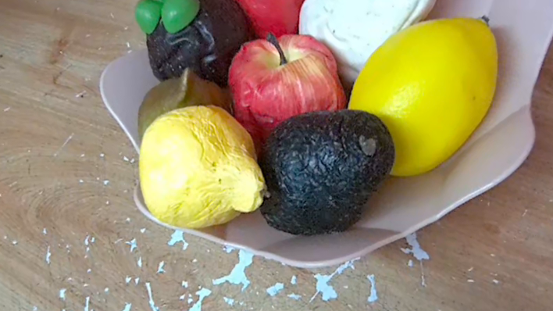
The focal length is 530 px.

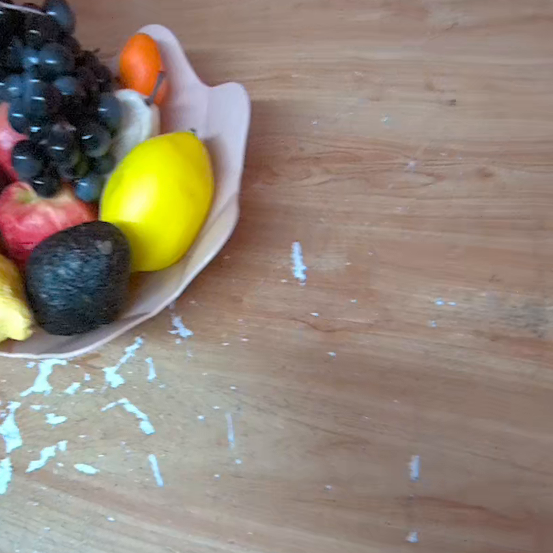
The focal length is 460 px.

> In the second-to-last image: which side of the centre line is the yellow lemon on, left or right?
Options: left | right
right
